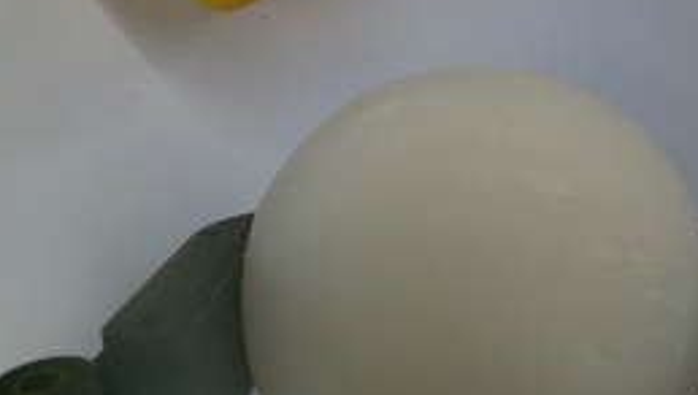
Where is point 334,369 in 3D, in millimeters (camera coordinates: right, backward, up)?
(-2, -74, -22)

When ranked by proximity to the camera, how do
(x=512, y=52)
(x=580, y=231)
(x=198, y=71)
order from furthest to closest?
(x=198, y=71) > (x=512, y=52) > (x=580, y=231)

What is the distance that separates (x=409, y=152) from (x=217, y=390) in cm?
3.9

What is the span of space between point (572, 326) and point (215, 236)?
0.053m

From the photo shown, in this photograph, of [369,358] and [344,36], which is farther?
[344,36]

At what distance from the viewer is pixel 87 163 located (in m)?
0.184

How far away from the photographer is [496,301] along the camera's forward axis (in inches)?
2.69

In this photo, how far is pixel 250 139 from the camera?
0.174 m

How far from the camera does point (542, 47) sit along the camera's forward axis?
0.159 m

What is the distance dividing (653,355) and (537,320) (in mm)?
15

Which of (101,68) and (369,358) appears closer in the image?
(369,358)

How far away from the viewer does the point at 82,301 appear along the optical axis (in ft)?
0.575

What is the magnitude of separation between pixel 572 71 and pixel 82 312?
0.153m

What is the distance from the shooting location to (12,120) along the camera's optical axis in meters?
0.193

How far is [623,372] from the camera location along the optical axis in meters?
0.067

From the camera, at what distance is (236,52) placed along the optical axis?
0.593ft

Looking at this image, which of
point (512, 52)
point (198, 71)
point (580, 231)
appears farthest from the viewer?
point (198, 71)

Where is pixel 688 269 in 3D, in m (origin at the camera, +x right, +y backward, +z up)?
(0.042, -0.069, -0.009)

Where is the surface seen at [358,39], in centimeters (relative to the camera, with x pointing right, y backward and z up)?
(0.3, -17.3, 4.6)

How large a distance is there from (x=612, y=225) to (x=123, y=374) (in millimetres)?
60

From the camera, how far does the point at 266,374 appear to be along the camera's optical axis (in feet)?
0.265

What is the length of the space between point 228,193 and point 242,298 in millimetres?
91

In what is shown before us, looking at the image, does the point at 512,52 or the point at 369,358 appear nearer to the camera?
the point at 369,358
